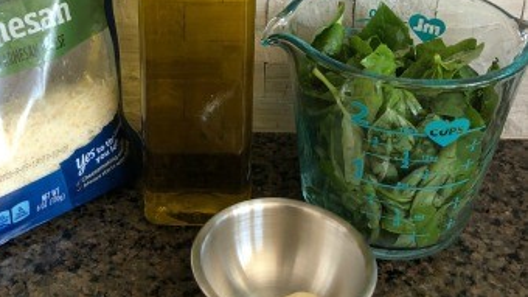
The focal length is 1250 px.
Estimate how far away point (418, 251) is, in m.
0.617
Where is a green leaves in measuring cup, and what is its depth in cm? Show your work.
Position in the image: (393, 128)
Opposite edges: (378, 6), (415, 246)
Span in the image = √((415 − 378)² + (246 − 6)²) = 243 px
Real span ≈ 11.6 cm
Distance = focal length × real span / span in the image = 1250 × 11.6 / 243 = 59.7 cm
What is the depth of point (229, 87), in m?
0.639
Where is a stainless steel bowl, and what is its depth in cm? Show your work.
Position in the image: (281, 268)
Opposite edges: (191, 254), (375, 286)
Span in the image = √((375 − 191)² + (286 − 254)²) = 187 px
Real span ≈ 8.9 cm
Distance = focal length × real span / span in the image = 1250 × 8.9 / 187 = 59.5 cm
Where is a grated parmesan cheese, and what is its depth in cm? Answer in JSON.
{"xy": [0, 148], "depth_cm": 62.0}
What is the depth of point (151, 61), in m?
0.639
